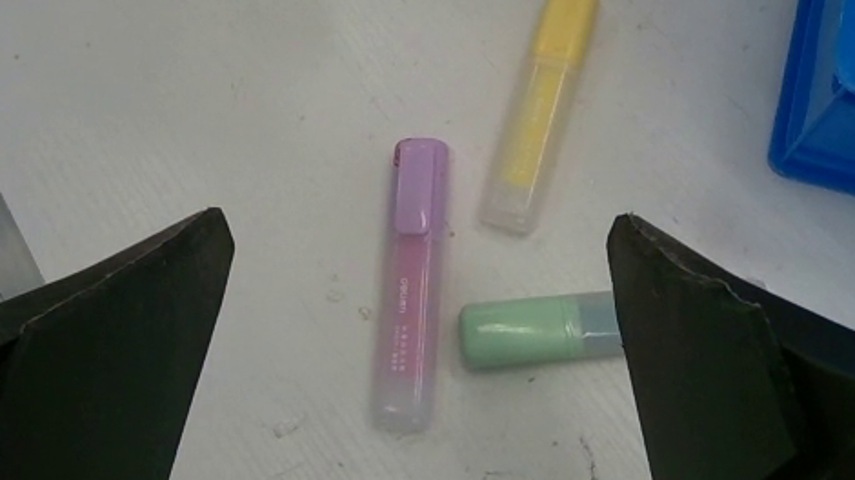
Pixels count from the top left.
which way sideways does the yellow highlighter near (539, 104) need to go in the picture to line up with the gripper?
left
In this photo, which way must the purple highlighter near (412, 280) travel vertically to reach the yellow highlighter near (539, 104): up or down?
up
